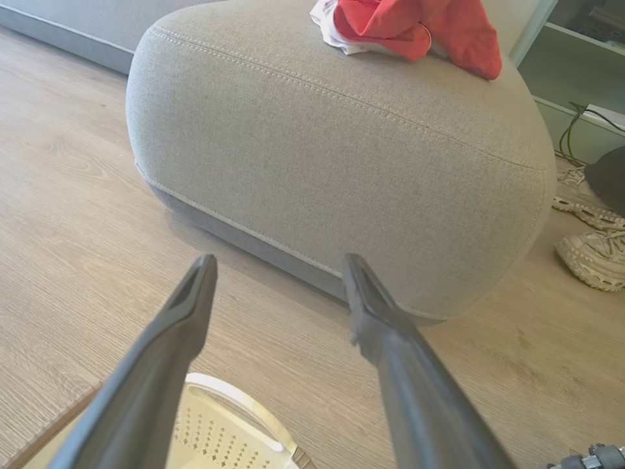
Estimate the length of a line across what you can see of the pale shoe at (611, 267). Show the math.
Real size ≈ 14.5 cm
Opposite edges: (609, 290), (615, 230)
Size in the image = √((615 - 609)² + (290 - 230)²) = 60 px
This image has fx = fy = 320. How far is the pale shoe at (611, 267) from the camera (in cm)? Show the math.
Depth = focal length · real size / size in the image = 320 · 14.5 / 60 = 77.3 cm
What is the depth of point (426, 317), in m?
0.440
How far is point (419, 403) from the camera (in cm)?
6.3
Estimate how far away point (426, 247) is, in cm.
36.7
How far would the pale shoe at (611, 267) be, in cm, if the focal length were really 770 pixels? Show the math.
Depth = focal length · real size / size in the image = 770 · 14.5 / 60 = 186.1 cm
